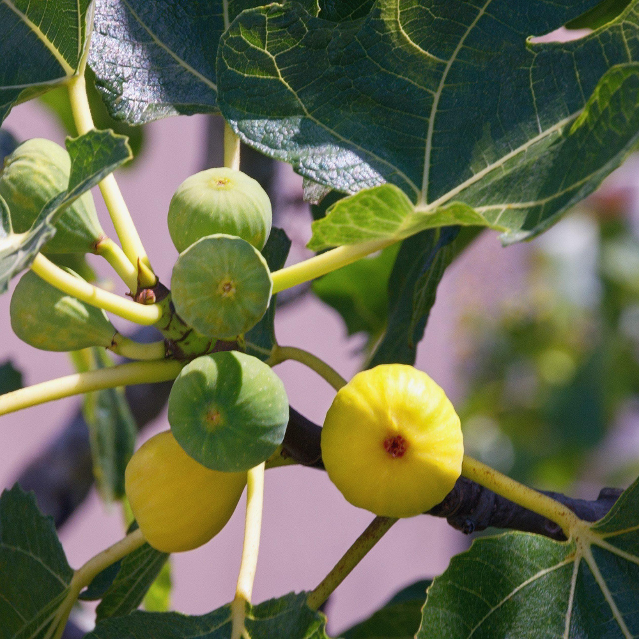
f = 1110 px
(1) At what distance from the camera does the small green fruit at (229, 411) appear? (Unit: cm) Format: JSON
Solution: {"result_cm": 33.4}
(2) Camera distance of the fig at (393, 441)? (Unit: cm) Format: JSON
Solution: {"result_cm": 35.3}
(3) Is pixel (49, 392) further away from the camera than pixel (173, 18)? Format: JSON
Solution: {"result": false}
(4) Estimate how far from the lens pixel (178, 87) is. (Unit: cm) Format: JSON
Solution: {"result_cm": 44.5}
